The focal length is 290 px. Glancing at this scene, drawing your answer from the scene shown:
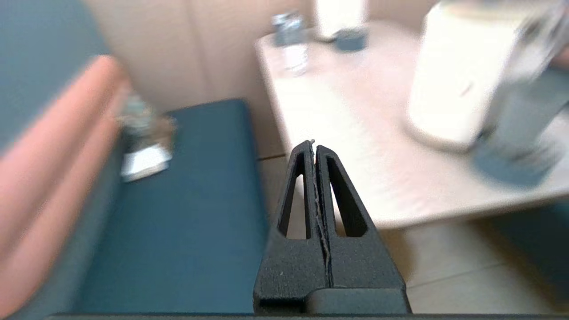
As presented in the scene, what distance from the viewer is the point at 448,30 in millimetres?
507

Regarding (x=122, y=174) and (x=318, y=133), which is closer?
(x=318, y=133)

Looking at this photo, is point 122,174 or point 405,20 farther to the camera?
point 405,20

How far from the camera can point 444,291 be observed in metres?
1.134

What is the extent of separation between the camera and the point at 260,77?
159.5cm

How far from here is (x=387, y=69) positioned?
0.946 m

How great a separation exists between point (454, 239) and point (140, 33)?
173.4cm

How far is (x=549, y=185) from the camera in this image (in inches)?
19.96

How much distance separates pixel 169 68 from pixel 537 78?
4.764ft

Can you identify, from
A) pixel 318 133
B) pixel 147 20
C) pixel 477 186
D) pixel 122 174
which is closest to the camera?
pixel 477 186

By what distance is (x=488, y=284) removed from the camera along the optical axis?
1.137 m

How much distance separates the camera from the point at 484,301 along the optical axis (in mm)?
1089

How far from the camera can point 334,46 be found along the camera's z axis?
1.167 metres

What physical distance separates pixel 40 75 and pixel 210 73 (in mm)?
802

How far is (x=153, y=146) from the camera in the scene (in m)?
1.182

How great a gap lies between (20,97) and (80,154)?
18.9cm

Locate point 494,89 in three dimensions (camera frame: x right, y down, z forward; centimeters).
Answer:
(37.5, -13.3, 51.6)

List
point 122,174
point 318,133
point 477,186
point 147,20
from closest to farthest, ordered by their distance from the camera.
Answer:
point 477,186 → point 318,133 → point 122,174 → point 147,20

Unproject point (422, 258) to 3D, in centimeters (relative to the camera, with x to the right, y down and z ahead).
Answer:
(60.0, 41.4, 125.4)

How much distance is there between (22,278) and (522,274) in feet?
5.163

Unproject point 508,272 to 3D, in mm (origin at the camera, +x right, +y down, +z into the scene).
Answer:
(906, 443, 1166)

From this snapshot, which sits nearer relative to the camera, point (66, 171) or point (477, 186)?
point (477, 186)

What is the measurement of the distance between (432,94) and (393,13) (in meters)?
1.132
